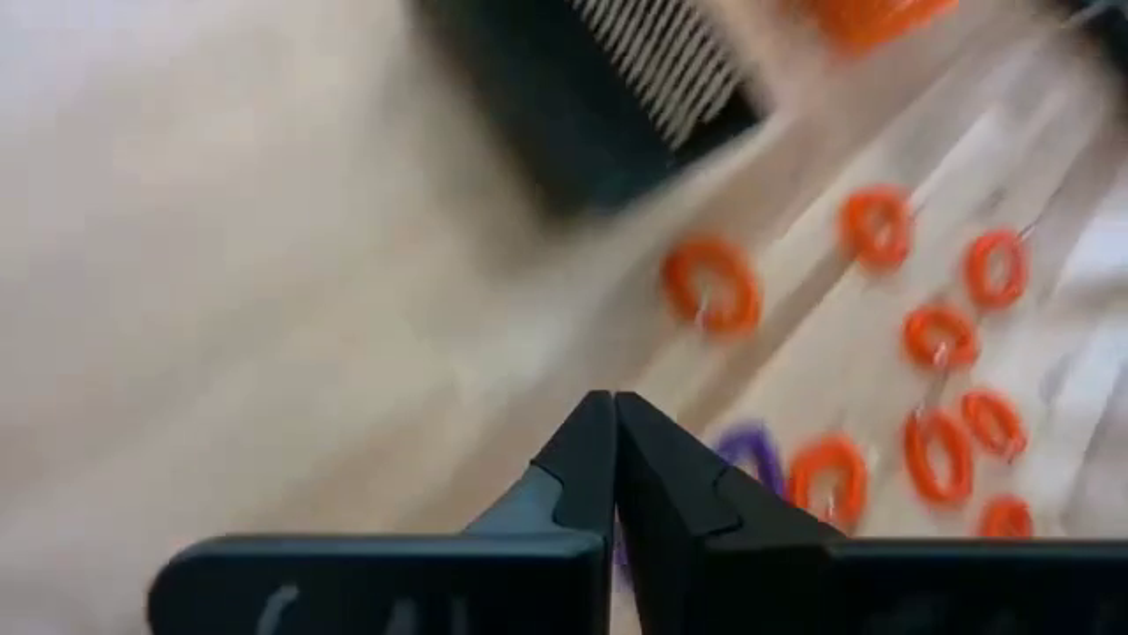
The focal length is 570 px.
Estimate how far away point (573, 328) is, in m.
0.257
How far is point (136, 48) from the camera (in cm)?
20.7
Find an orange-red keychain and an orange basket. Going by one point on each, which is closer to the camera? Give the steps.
Orange-red keychain: pixel (702, 254), depth ≈ 29.3 cm
Orange basket: pixel (878, 27), depth ≈ 35.2 cm
Comparison: 29.3 < 35.2
Answer: orange-red keychain
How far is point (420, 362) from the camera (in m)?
0.227
